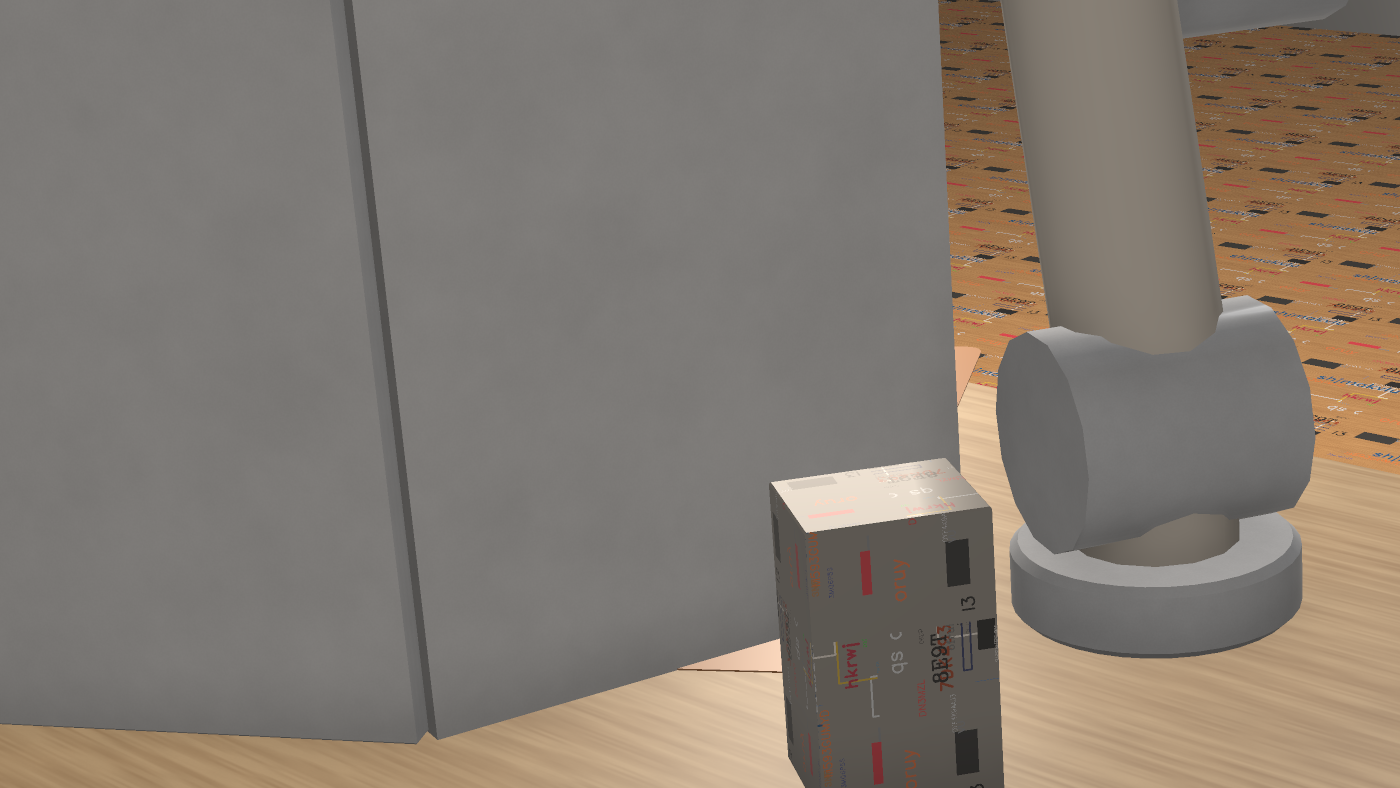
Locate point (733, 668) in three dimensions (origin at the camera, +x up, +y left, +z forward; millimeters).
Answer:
(-127, -15, 1239)

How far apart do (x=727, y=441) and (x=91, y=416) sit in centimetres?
28.4

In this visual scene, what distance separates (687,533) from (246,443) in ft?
0.681

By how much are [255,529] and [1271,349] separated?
462 mm

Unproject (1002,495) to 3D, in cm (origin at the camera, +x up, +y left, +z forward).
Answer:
(-5.4, -16.1, 142.9)

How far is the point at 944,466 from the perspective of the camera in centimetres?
110.9

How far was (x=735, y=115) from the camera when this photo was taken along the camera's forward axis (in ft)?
3.897

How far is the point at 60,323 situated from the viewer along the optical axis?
45.68 inches

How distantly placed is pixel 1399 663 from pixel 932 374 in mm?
252

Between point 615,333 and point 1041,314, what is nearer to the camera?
point 615,333

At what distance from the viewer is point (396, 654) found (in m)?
1.170

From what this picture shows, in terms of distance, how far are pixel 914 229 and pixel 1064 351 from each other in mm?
97

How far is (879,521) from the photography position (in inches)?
41.51

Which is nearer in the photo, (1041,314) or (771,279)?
(771,279)

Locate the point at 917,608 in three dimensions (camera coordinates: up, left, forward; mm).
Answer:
(-85, -87, 1067)

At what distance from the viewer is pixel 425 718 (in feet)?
3.907

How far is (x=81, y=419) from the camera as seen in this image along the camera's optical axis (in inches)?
46.18

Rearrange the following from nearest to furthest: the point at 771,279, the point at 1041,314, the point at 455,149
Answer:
the point at 455,149
the point at 771,279
the point at 1041,314

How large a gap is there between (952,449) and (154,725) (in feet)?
1.300

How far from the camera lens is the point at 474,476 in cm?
116.8

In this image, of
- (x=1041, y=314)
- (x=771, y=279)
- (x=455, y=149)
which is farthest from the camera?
(x=1041, y=314)

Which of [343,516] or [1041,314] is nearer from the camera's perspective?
[343,516]

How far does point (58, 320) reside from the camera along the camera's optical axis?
1160 millimetres
